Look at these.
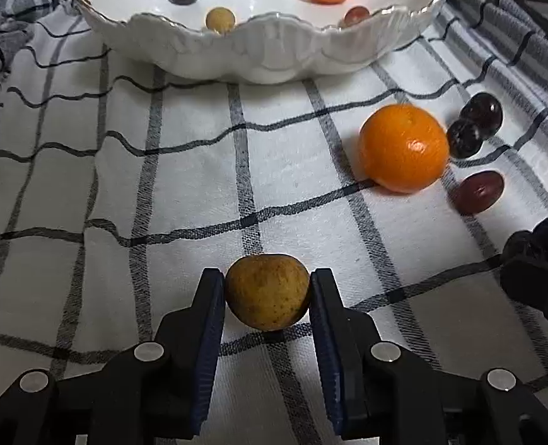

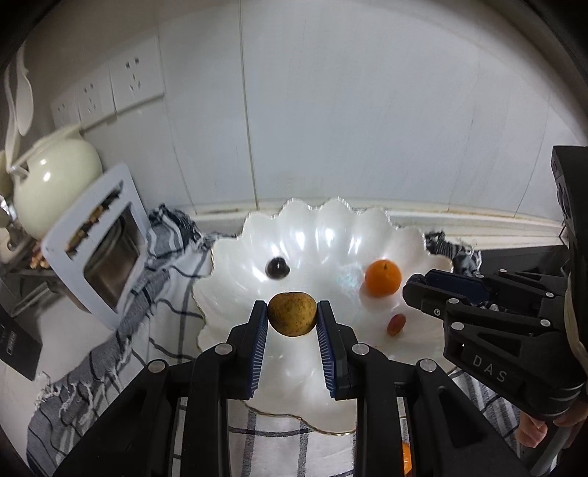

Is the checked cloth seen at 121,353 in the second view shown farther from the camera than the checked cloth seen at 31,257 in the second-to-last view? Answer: yep
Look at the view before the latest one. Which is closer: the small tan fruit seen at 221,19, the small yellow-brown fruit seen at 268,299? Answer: the small yellow-brown fruit
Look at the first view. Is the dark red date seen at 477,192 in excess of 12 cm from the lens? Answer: yep
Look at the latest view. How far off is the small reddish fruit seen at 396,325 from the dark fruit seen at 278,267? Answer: ~15.8 cm
